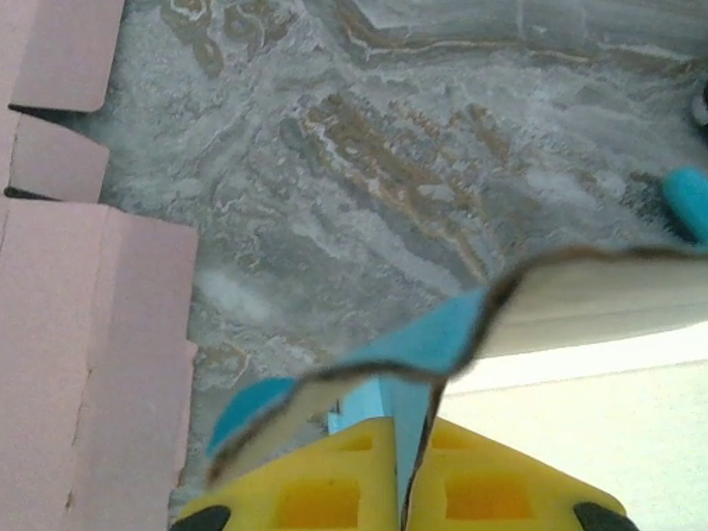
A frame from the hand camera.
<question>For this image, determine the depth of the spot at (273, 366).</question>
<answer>Around 205 millimetres.</answer>
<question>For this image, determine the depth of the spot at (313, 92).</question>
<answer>Around 235 millimetres.</answer>
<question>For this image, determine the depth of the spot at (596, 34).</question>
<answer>Around 282 millimetres.</answer>
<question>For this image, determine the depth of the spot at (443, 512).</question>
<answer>Around 63 millimetres.</answer>
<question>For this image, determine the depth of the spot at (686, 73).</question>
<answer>Around 292 millimetres.</answer>
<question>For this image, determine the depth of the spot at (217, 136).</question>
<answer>Around 221 millimetres.</answer>
